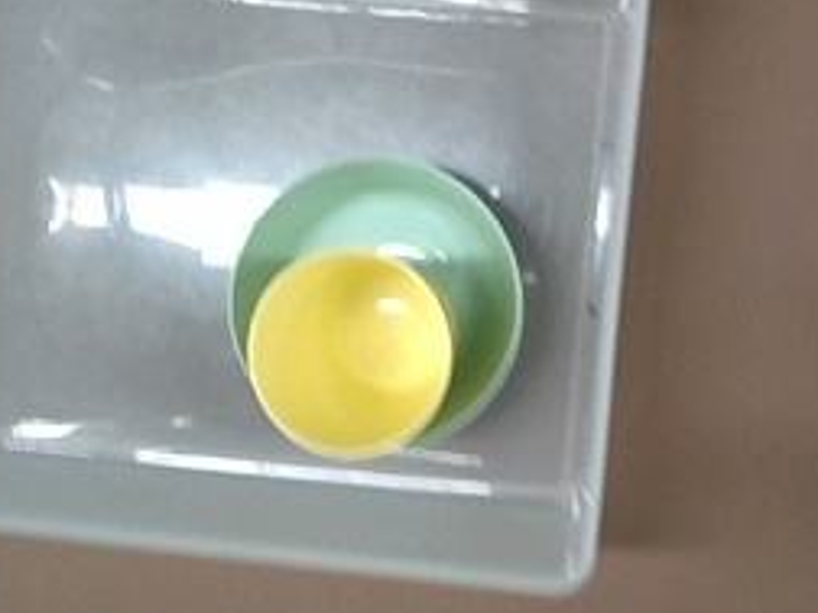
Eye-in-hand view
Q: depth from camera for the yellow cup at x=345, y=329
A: 47.0 cm
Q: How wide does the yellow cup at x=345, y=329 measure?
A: 7.4 cm
